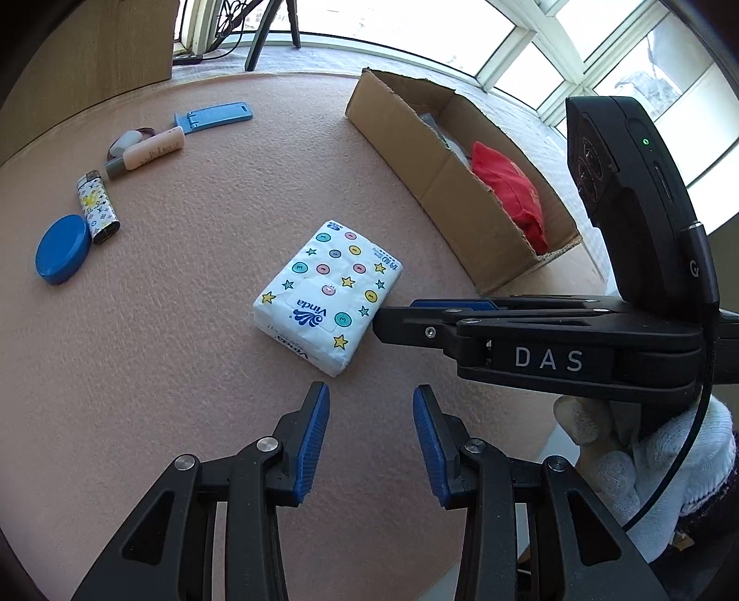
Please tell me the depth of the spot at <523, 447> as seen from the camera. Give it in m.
0.181

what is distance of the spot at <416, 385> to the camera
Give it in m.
0.167

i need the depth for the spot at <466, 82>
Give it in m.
0.652

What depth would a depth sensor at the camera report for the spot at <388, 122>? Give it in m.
0.218

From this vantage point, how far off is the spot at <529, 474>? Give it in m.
0.063

